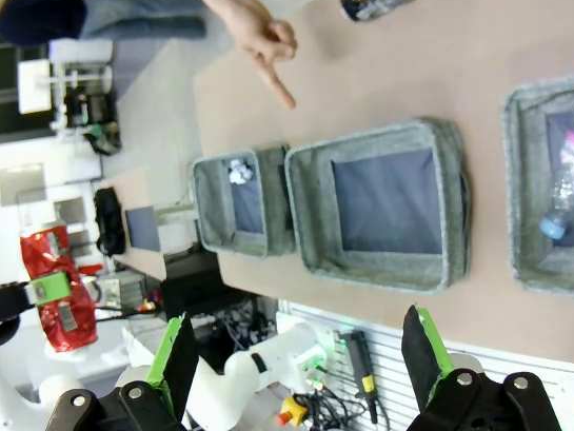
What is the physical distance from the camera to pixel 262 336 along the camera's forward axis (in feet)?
8.591

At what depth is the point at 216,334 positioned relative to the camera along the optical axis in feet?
9.154

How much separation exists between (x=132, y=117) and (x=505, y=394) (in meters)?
4.709

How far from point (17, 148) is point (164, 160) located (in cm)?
301.2

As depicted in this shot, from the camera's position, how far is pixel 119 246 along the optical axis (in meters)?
2.334

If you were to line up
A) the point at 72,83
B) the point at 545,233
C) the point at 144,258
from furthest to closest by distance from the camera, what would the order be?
the point at 72,83 > the point at 144,258 > the point at 545,233

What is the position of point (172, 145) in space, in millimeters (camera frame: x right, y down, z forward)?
(-1054, -645, 3441)

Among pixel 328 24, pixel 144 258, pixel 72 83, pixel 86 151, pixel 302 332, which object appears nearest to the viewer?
pixel 328 24

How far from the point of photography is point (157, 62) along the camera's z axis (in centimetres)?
343.1

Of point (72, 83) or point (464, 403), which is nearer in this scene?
point (464, 403)

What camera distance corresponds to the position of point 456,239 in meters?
0.471

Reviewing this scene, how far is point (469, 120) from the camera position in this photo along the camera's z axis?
1.539ft

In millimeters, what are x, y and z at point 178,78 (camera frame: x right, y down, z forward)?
(-920, -1180, 3108)

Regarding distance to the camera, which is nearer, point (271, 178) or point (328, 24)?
point (328, 24)

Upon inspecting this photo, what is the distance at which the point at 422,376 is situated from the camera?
0.112 metres

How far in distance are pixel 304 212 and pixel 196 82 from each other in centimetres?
58.1

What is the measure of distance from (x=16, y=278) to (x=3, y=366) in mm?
1296

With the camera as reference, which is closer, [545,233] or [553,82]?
[553,82]

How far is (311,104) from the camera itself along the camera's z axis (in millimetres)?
699

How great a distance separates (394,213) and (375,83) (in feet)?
0.674

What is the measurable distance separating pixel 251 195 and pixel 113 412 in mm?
805

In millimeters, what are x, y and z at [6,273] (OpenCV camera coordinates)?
(-3994, 825, 4493)

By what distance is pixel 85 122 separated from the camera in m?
4.591
